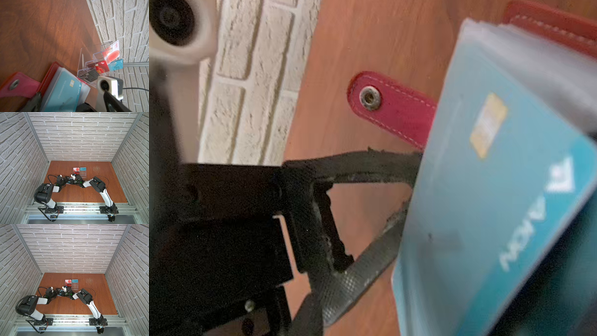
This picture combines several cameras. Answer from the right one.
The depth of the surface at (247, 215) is 13.2 centimetres.
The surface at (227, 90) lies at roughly 46.0 centimetres from the camera.
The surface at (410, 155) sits 12.2 centimetres from the camera.
